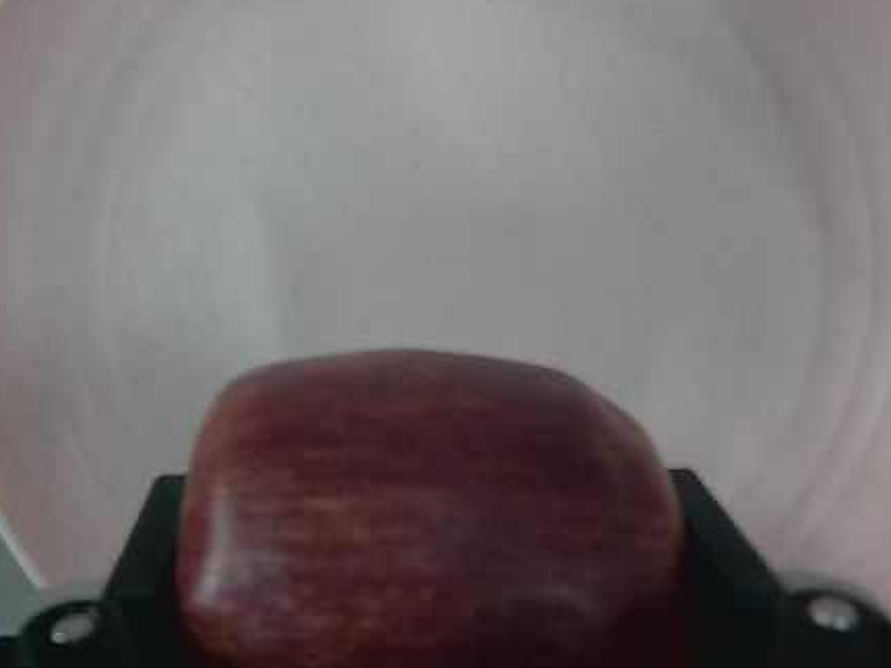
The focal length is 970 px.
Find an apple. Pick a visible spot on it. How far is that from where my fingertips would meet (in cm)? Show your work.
Where the fingertips would meet: at (423, 516), depth ~ 15.9 cm
Apple: at (431, 542), depth ~ 12.2 cm
Forward = object depth - fingertip depth = 12.2 - 15.9 = -3.7 cm
Right of the fingertips ~ -0.2 cm
Down from the fingertips ~ -0.6 cm
Distance = sqrt(forward**2 + right**2 + down**2) = sqrt((-3.7)**2 + (-0.2)**2 + (-0.6)**2) = 3.8 cm
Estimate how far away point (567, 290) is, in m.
0.195
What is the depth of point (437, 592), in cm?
12.0
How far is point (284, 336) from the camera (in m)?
0.199
